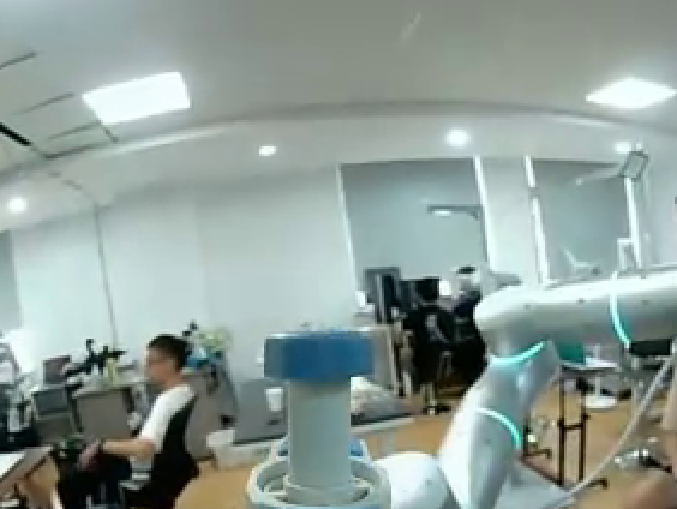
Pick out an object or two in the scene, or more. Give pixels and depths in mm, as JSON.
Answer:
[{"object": "white ceiling", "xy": [433, 20], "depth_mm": 2594}]

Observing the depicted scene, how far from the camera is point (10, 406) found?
248.4 cm

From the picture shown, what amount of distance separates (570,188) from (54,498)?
21.298 ft

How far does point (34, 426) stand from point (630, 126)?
573.6 centimetres

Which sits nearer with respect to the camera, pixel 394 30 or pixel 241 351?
pixel 394 30

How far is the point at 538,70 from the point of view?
3.362 metres

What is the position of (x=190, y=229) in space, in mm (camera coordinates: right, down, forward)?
(-1535, -311, 5258)

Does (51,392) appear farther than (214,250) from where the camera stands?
No

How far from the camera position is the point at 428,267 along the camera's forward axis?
584.1 cm

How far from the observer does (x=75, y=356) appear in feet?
16.015

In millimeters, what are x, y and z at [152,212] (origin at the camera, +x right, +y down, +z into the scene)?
(-1940, -521, 5190)

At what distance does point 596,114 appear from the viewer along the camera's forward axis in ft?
14.486

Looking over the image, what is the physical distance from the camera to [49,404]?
165.60 inches

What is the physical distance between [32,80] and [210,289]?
331.1cm

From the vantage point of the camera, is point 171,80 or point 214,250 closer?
point 171,80

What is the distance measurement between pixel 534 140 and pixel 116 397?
474.1 cm

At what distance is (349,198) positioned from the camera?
572.8cm

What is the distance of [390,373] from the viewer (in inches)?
193.23
